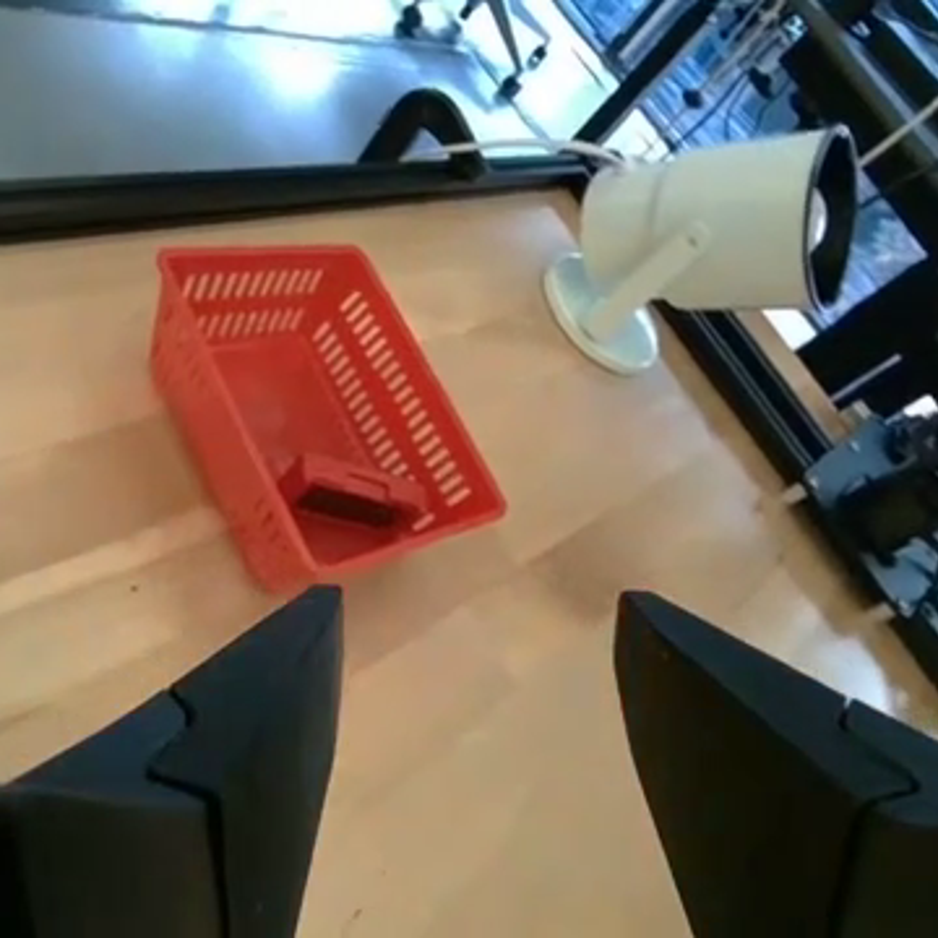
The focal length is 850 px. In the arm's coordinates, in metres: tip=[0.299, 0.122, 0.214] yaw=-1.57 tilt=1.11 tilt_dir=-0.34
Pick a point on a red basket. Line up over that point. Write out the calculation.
Red basket: at (319, 407)
Spot straight below the gripper: (29, 907)
Offset right in the picture: about 0.077 m
Offset up in the picture: about 0.234 m
Picture right, in the arm's axes = (cos(yaw), sin(yaw)) = (cos(-1.57), sin(-1.57)) = (0.001, -1.000)
Picture up, in the arm's axes = (-sin(yaw), cos(yaw)) = (1.000, 0.001)
Move = offset right * picture right + offset up * picture up = 0.077 * (0.001, -1.000) + 0.234 * (1.000, 0.001) = (0.234, -0.077) m
Target = tip + move = (0.299, 0.122) + (0.234, -0.077) = (0.533, 0.045) m
Distance to move = sqrt(0.234^2 + (-0.077)^2) = 0.246 m
Already lined up (within 0.02 m)? 0.246 >= 0.02, so no
